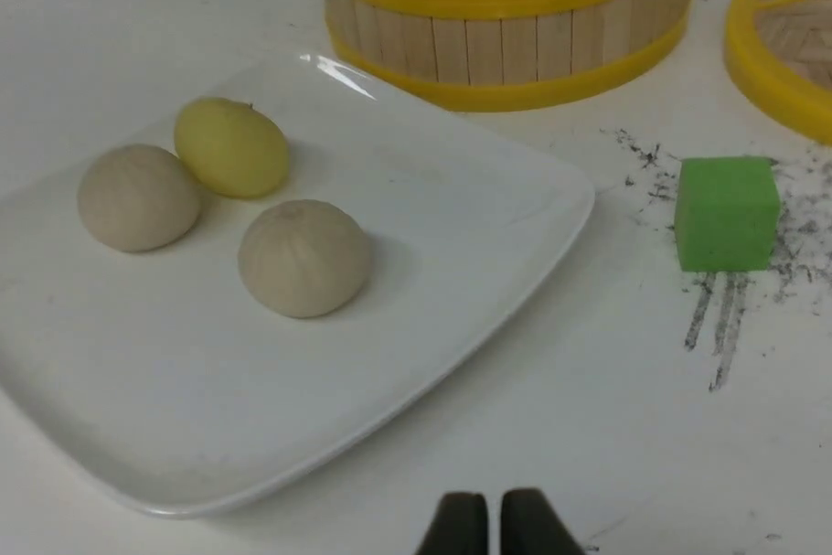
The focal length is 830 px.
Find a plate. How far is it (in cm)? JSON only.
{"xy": [197, 395], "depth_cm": 31.8}
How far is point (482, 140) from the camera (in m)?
0.403
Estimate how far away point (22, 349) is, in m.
0.343
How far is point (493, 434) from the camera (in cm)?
29.9
